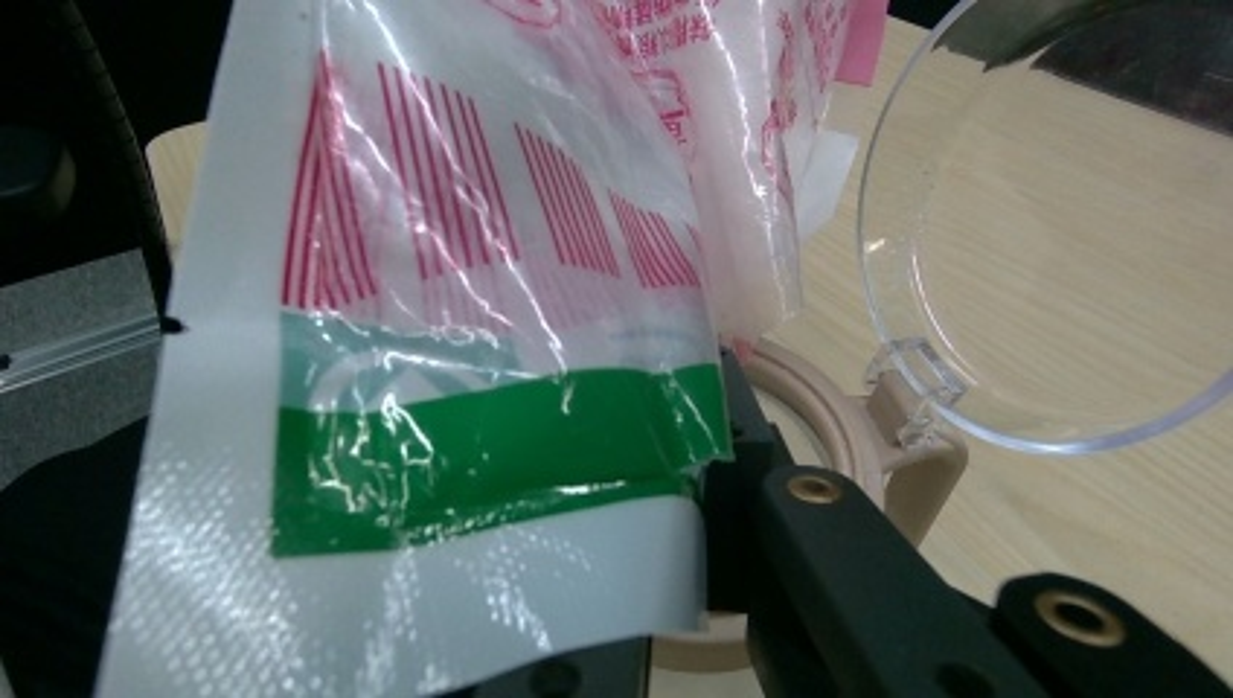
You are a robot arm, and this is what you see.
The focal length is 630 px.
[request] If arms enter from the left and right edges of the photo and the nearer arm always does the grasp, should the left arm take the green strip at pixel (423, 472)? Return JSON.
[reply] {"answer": "yes"}
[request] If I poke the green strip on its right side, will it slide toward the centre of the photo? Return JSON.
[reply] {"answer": "no"}
